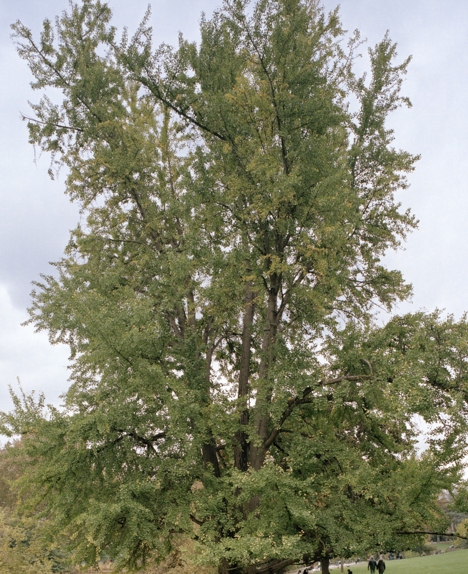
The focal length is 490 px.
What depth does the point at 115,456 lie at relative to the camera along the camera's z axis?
12520mm

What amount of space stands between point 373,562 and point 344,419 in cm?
1352

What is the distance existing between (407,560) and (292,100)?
121 ft

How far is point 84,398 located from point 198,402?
303 cm

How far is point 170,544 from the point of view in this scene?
12.9 metres

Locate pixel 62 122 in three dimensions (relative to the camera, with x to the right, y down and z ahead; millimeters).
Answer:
(-5901, -5665, 17057)

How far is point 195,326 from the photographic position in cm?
1604

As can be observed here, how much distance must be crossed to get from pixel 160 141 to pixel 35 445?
1037cm

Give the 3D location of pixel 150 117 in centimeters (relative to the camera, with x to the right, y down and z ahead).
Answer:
(-281, -570, 1658)

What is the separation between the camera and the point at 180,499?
12.4 metres

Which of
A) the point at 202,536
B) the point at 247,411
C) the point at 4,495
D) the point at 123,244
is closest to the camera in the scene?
the point at 202,536

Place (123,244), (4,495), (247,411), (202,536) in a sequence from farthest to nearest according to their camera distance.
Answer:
1. (4,495)
2. (123,244)
3. (247,411)
4. (202,536)

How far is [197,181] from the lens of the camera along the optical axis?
48.7 ft

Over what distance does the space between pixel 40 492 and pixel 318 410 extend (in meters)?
7.86

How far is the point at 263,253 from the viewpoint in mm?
14488

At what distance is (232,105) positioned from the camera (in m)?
13.9

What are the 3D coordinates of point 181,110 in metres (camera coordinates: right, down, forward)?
(-1.67, -5.66, 15.79)

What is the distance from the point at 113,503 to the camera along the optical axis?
1160 centimetres

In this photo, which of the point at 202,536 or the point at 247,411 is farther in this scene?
the point at 247,411

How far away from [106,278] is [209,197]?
3881 mm

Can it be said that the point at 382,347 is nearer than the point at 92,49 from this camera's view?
Yes

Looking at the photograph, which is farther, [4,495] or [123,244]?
[4,495]

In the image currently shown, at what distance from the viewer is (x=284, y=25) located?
13.4 m
